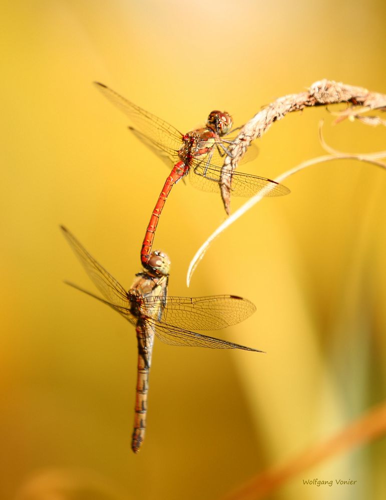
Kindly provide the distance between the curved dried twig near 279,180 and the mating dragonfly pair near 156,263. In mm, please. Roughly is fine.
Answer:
30 mm
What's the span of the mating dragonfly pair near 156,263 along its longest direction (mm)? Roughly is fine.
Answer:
71 mm
